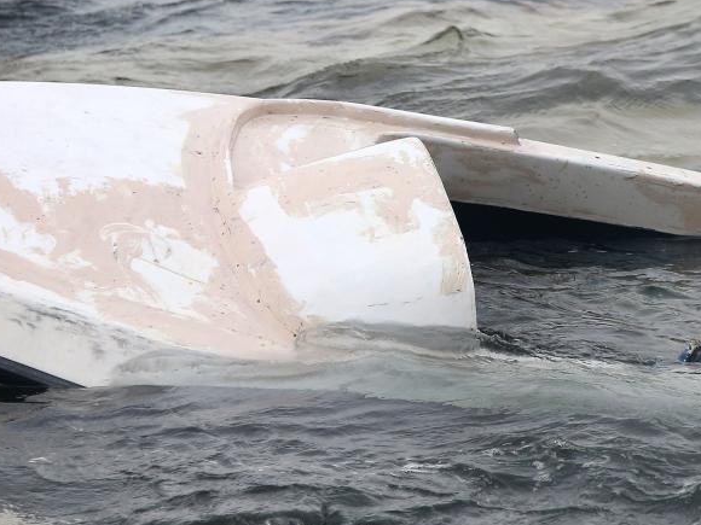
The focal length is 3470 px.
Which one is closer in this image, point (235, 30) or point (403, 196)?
point (403, 196)

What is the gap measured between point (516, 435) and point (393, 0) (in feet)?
26.9

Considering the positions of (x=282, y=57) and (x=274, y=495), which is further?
(x=282, y=57)

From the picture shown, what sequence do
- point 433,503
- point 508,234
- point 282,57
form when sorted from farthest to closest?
point 282,57
point 508,234
point 433,503

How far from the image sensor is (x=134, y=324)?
279 inches

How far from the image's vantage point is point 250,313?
726 centimetres

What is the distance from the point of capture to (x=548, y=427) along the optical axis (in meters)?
6.59

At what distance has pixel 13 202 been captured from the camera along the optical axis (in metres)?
7.53

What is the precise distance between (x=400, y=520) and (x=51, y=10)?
8882 millimetres

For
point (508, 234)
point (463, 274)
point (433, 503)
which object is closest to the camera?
point (433, 503)

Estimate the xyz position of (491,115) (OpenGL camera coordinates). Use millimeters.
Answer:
(477, 499, -11761)

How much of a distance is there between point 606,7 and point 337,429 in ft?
25.9

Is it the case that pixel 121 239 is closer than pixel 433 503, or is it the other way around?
pixel 433 503

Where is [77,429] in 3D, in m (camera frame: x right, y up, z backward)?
(-0.53, -0.33, -6.81)

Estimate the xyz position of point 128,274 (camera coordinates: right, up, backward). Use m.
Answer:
(-0.47, -0.03, -7.34)

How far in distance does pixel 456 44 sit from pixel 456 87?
1036mm

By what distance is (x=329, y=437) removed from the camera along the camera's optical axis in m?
6.58

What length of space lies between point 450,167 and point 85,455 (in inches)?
95.6

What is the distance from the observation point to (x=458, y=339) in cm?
735

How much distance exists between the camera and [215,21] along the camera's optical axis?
14264 millimetres

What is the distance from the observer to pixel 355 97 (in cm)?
1213

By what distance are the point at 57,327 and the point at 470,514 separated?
4.42 ft

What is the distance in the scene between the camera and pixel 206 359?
7.03 m
